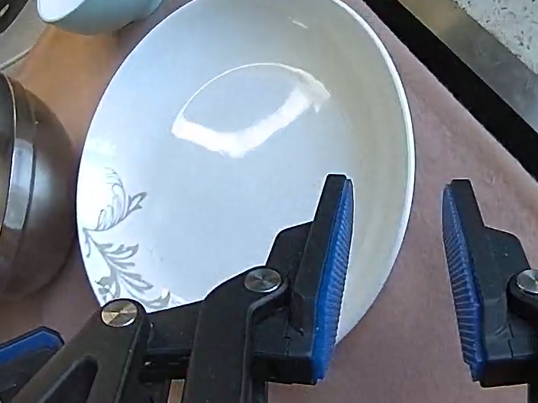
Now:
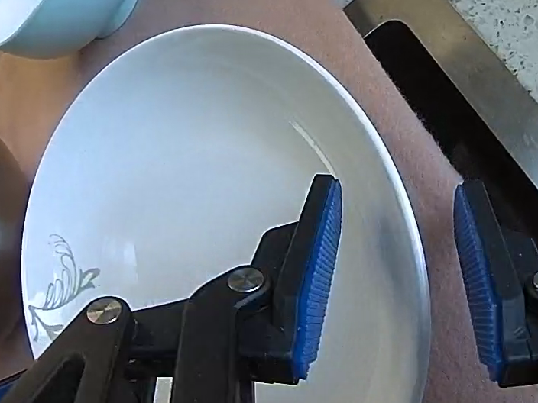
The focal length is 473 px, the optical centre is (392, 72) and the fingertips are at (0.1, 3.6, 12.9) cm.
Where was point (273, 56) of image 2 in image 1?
out of view
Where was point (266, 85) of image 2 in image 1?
[294, 23]
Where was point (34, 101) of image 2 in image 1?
[74, 79]
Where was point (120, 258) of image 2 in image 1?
[167, 180]
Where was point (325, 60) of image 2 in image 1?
[343, 1]
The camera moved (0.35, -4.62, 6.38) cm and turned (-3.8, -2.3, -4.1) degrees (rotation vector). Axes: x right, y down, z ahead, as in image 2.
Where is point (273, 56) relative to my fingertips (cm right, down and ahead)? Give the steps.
Same point in image 1: out of view, so can't triangulate
Depth ≈ 14.3 cm
Right of the camera = (x − centre x) × depth ÷ focal length = (273 − 392) × 14.3 ÷ 473 = -3.6 cm
Down from the camera = (y − centre y) × depth ÷ focal length = (56 − 72) × 14.3 ÷ 473 = -0.5 cm
Offset = (right, down, depth) − fingertips = (-3.6, -0.5, 14.3) − (0.1, 3.6, 12.9) = (-3.7, -4.1, 1.4) cm
Between the fingers? no
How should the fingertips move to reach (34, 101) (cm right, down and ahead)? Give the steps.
Same point in image 1: (74, 79)
Lens distortion: too large to triangulate
Depth ≈ 22.9 cm
Right of the camera ≈ -22.1 cm
Down from the camera ≈ 1.8 cm
Offset = (right, down, depth) − fingertips = (-22.1, 1.8, 22.9) − (0.1, 3.6, 12.9) = (-22.2, -1.8, 10.0) cm
Between the fingers? no
